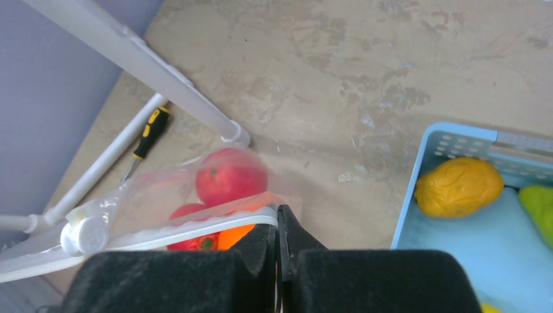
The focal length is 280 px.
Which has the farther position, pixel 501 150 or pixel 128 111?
pixel 128 111

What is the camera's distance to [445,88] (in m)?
0.389

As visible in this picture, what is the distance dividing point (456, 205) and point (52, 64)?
69.7 cm

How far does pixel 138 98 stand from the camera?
57.6 centimetres

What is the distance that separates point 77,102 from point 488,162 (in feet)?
2.366

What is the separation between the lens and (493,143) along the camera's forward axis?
0.280 m

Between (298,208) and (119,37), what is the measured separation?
0.291 m

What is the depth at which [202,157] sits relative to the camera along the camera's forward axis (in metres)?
0.481

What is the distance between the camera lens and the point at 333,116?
1.413 feet

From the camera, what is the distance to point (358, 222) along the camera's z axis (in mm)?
375

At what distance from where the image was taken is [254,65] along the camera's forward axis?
50.6 cm

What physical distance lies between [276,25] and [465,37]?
304 mm

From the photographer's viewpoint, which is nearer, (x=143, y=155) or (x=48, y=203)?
(x=143, y=155)

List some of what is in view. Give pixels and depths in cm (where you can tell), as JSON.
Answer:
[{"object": "slider", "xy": [85, 234]}, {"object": "zipper strip", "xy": [196, 227]}, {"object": "screwdriver", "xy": [149, 134], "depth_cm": 50.8}]

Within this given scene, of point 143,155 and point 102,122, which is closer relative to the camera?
point 143,155

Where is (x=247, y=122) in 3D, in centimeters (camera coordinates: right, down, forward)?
(-5.7, -6.3, 47.6)

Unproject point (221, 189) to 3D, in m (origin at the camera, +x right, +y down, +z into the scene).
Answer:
(-0.045, 0.022, 0.213)

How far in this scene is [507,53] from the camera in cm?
37.7
